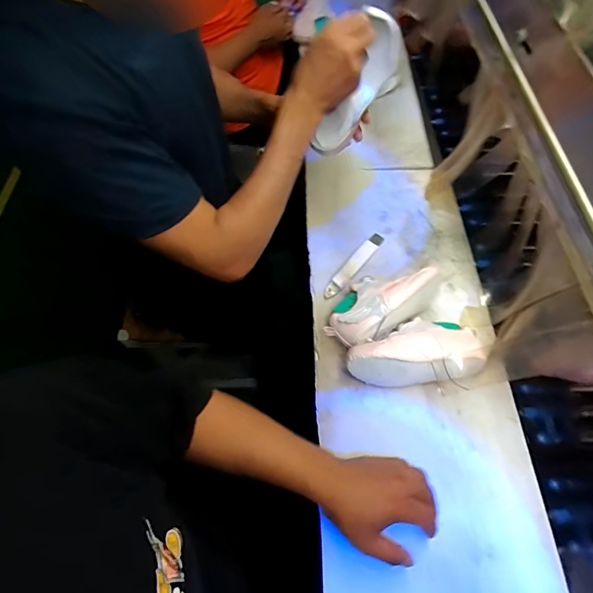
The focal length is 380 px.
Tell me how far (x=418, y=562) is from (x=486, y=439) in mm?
185

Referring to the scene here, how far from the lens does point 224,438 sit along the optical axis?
1.462ft

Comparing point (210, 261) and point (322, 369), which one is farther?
point (322, 369)

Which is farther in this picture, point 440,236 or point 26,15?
point 440,236

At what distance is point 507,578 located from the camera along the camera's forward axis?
1.554 feet

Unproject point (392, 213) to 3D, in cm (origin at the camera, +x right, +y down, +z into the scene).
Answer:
(18.9, -16.5, 74.0)

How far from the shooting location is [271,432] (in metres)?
0.474

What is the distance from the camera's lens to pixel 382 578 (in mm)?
491

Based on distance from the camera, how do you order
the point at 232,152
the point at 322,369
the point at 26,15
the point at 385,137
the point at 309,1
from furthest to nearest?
the point at 232,152, the point at 309,1, the point at 385,137, the point at 322,369, the point at 26,15

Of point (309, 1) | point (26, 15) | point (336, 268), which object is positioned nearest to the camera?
point (26, 15)

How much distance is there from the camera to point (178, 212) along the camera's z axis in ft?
1.499

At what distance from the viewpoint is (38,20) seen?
37.0 cm

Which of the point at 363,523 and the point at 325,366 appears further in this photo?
the point at 325,366

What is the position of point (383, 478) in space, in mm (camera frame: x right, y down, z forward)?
(104, 217, 457)

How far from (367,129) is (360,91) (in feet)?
1.283

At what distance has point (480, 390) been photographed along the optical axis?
1.878 feet

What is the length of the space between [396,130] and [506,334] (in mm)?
602

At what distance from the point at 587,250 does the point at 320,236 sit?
0.408 meters

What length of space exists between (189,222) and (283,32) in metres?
0.840

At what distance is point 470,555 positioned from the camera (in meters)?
0.487

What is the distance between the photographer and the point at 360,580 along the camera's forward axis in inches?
19.33

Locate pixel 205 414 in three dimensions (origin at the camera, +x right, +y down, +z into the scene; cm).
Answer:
(-10.6, 13.7, 44.8)

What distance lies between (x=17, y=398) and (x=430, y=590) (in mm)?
514
